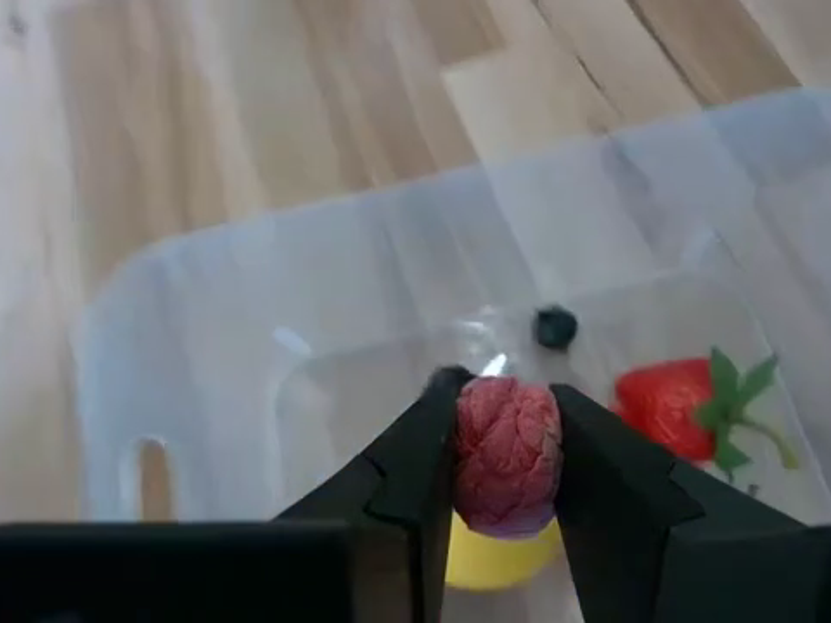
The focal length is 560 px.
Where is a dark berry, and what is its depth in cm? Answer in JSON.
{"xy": [553, 326], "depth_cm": 18.0}
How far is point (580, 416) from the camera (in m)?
0.090
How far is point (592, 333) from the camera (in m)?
0.190
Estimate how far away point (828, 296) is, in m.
0.188
